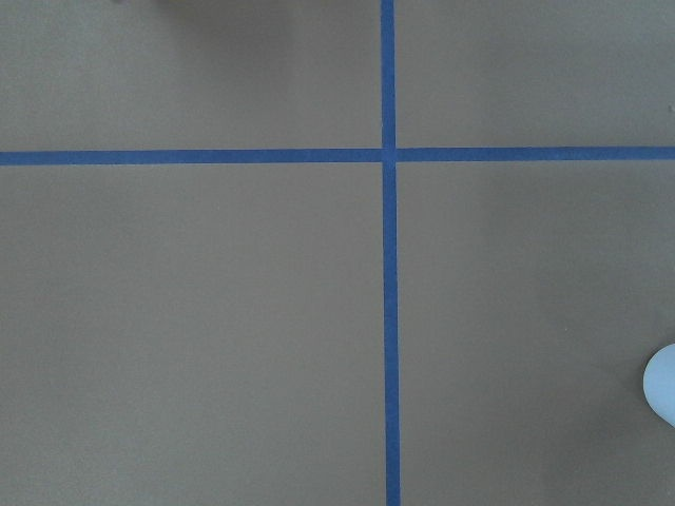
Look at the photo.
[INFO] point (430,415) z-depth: 34.9 cm
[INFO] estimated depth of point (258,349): 35.0 cm
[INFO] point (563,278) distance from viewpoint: 35.1 cm
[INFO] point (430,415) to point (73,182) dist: 30.5 cm
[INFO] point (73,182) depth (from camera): 35.2 cm
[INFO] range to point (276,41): 35.3 cm
